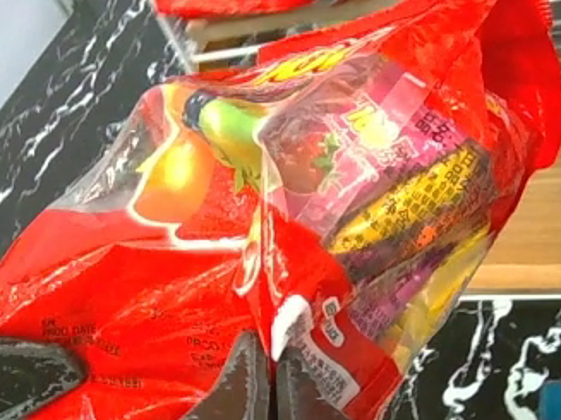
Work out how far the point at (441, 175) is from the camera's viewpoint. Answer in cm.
15.2 centimetres
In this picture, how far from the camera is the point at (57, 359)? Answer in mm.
170 millimetres
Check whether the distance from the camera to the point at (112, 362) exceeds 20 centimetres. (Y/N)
N
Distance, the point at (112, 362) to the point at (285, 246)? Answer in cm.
6.5 centimetres
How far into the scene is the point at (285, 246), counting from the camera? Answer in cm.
13.8 centimetres
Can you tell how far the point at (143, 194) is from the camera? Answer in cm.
17.4 centimetres
